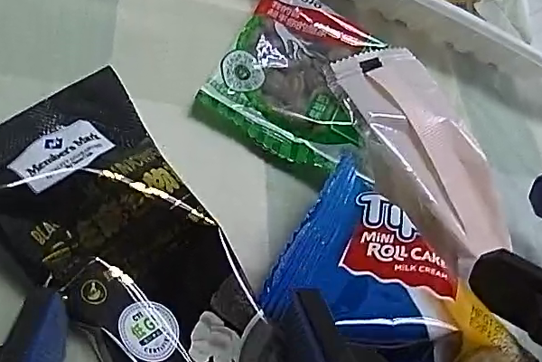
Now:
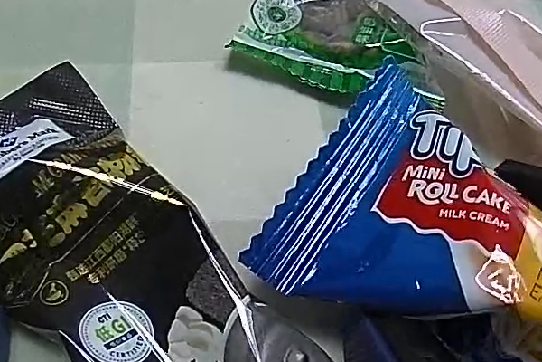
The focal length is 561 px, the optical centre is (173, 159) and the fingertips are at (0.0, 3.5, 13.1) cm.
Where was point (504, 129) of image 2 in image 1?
[420, 219]
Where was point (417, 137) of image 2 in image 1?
[366, 210]
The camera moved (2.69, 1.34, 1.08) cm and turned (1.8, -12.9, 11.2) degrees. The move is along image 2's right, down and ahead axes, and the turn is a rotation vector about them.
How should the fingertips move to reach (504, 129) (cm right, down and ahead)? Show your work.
Same point in image 1: (420, 219)
Lens distortion: too large to triangulate
Depth by eye ~ 13.6 cm
Right of the camera ~ 9.2 cm
Down from the camera ~ -0.8 cm
Offset = (right, down, depth) - fingertips = (9.2, -0.8, 13.6) - (0.0, 3.5, 13.1) = (9.2, -4.3, 0.5) cm
If I closed now, would that point be between the fingertips? no
